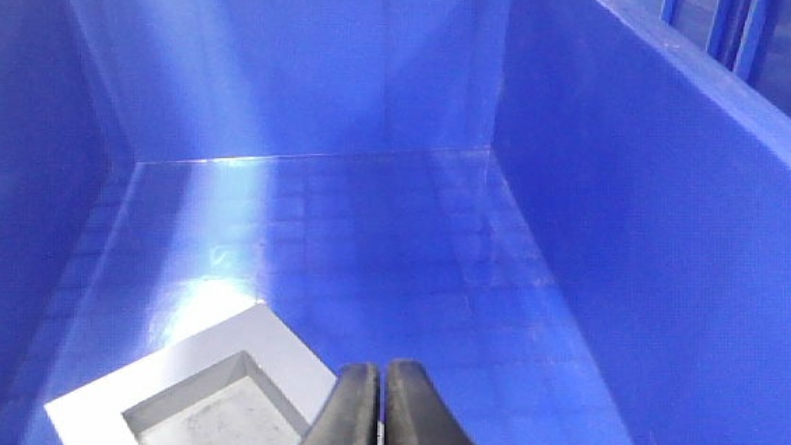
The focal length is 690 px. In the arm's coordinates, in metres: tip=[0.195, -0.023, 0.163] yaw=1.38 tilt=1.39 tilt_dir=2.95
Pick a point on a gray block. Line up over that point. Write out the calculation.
Gray block: pixel (194, 438)
Going straight down, the gripper lands: below the picture
Offset right in the picture ~ -0.066 m
Offset up in the picture ~ 0.094 m
Picture right, in the arm's axes = (cos(yaw), sin(yaw)) = (cos(1.38), sin(1.38)) = (0.190, 0.982)
Picture up, in the arm's axes = (-sin(yaw), cos(yaw)) = (-0.982, 0.190)
Move = offset right * picture right + offset up * picture up = -0.066 * (0.190, 0.982) + 0.094 * (-0.982, 0.190) = (-0.105, -0.047) m
Target = tip + move = (0.195, -0.023) + (-0.105, -0.047) = (0.090, -0.070) m
Distance to move = sqrt((-0.105)**2 + (-0.047)**2) = 0.115 m
Already lined up (within 0.02 m)? 0.115 >= 0.02, so no
